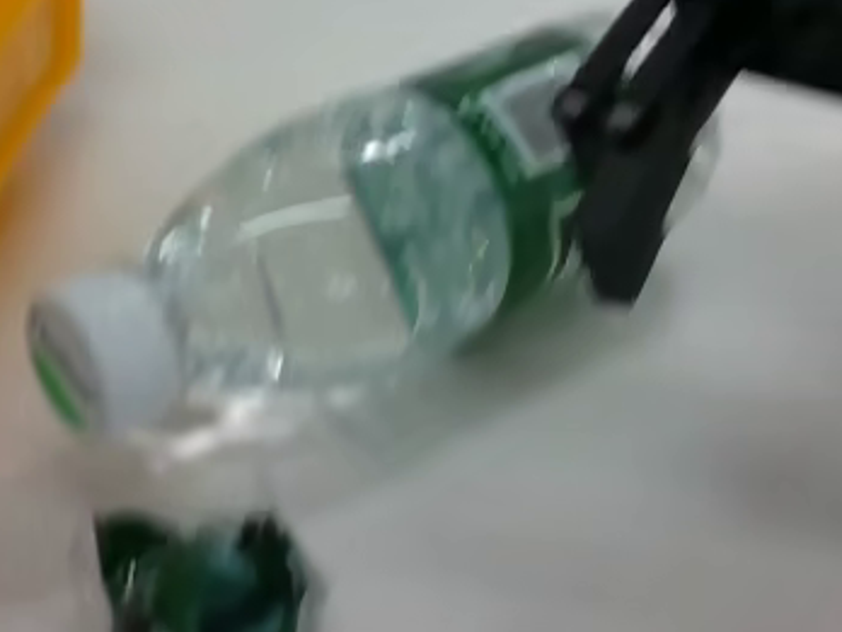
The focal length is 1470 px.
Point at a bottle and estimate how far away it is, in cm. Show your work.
Pixel: (381, 226)
Endpoints: (288, 124), (389, 373)
Apparent size = sqrt((389 - 288)^2 + (373 - 124)^2) = 269 px
Real size: about 5.9 cm
Depth = focal length * real size / apparent size = 1470 * 5.9 / 269 = 32.2 cm
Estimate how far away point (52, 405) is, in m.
0.298
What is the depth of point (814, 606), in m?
0.285
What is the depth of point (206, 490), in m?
0.305
